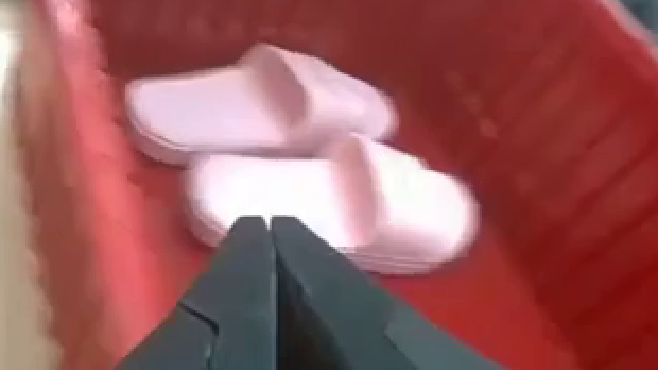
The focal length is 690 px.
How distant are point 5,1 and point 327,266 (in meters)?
0.59

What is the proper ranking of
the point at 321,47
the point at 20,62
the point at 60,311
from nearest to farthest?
the point at 60,311 → the point at 20,62 → the point at 321,47

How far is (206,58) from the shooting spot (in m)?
0.60

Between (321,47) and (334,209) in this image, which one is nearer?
(334,209)

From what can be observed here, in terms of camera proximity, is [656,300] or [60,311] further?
[656,300]

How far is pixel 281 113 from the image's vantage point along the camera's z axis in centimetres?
59.4

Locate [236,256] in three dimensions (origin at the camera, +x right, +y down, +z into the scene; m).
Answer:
(-0.012, 0.009, 0.087)

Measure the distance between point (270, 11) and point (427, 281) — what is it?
26.4 cm

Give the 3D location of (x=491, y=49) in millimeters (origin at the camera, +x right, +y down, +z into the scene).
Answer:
(145, -125, 653)

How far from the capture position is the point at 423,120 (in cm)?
72.4

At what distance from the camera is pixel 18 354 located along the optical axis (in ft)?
1.29

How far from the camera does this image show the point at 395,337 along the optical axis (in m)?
0.07

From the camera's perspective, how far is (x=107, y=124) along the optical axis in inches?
10.44

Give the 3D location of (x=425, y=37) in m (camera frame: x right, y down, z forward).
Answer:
(0.093, -0.147, 0.697)

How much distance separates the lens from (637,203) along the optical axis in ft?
1.78

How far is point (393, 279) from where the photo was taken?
57.5cm

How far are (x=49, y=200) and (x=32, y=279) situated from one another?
0.222ft

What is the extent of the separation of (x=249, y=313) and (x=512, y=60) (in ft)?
1.97

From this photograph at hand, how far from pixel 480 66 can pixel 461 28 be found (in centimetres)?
4.4

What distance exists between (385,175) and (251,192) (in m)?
0.11

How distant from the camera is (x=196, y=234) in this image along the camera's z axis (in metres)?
0.51

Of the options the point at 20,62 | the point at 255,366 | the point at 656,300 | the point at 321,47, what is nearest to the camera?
the point at 255,366

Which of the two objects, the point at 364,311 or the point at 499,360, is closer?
the point at 364,311
